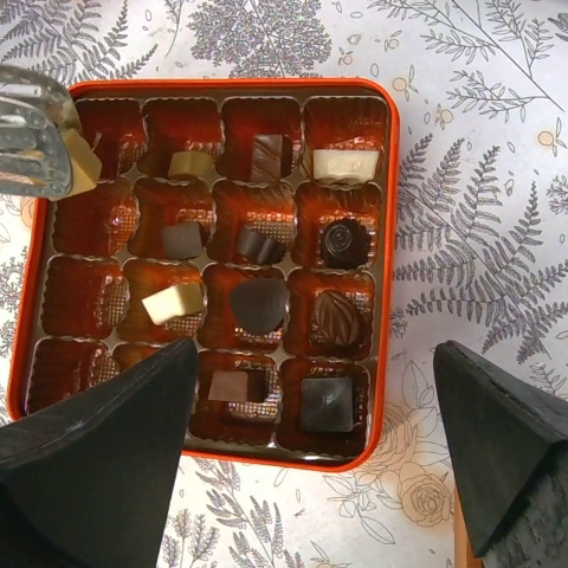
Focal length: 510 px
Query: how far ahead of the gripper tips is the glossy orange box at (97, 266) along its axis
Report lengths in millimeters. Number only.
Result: 109
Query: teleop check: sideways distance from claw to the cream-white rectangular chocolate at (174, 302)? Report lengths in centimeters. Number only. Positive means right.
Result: -7.4
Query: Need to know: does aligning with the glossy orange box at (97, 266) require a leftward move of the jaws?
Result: Yes
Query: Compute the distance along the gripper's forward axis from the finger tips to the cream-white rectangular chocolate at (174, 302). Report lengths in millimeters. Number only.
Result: 84
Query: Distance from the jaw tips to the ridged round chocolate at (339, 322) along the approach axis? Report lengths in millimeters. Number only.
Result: 80
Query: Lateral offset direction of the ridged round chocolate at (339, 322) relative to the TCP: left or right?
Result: right
